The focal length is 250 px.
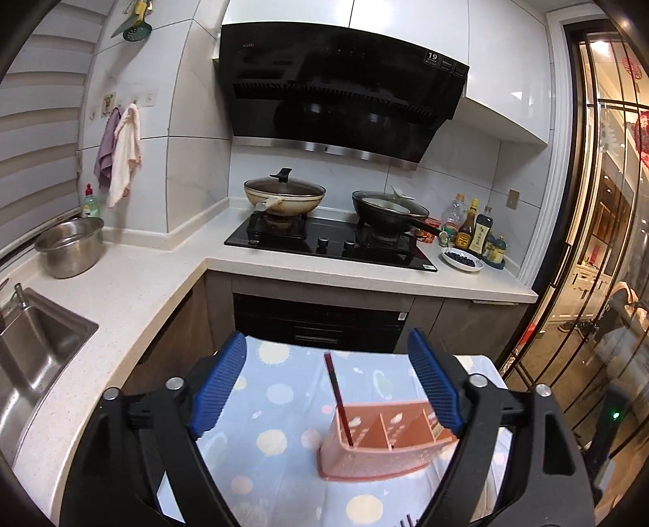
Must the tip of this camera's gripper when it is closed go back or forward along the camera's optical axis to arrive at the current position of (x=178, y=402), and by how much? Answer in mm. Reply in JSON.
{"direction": "back", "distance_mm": 67}

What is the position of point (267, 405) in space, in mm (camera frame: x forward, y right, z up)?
(367, -97, -243)

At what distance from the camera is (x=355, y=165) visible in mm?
1143

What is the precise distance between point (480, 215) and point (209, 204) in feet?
4.009

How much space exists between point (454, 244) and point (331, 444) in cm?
115.1

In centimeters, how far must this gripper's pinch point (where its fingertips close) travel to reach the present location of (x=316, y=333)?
73.6

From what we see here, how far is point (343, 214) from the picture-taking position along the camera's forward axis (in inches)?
48.42

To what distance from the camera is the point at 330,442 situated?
24.3 cm

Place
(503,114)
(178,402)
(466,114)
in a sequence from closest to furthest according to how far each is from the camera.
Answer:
(178,402) → (503,114) → (466,114)

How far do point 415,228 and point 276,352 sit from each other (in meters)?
0.945

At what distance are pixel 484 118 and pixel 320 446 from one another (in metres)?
1.266

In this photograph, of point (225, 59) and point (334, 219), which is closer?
point (225, 59)

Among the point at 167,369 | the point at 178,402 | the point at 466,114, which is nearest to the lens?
the point at 178,402

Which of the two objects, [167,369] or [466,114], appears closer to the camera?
[167,369]

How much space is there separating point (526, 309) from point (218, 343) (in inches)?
52.14

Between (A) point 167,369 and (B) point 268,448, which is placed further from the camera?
(A) point 167,369

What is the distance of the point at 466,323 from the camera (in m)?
0.844

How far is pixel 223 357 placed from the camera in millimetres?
92

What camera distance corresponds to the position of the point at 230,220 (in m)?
1.013

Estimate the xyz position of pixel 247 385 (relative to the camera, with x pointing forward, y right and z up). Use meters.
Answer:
(0.396, -0.139, -0.221)

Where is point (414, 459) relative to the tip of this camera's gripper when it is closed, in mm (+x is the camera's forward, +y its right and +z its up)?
(107, 119, -226)

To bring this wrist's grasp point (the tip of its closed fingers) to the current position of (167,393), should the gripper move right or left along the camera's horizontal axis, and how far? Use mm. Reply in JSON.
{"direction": "left", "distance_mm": 54}

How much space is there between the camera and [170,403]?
60 mm

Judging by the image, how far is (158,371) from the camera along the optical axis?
44.2 cm

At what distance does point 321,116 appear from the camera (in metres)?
0.925

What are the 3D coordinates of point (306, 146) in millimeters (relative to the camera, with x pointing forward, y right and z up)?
(1047, -86, 532)

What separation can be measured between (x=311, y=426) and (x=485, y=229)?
42.33 inches
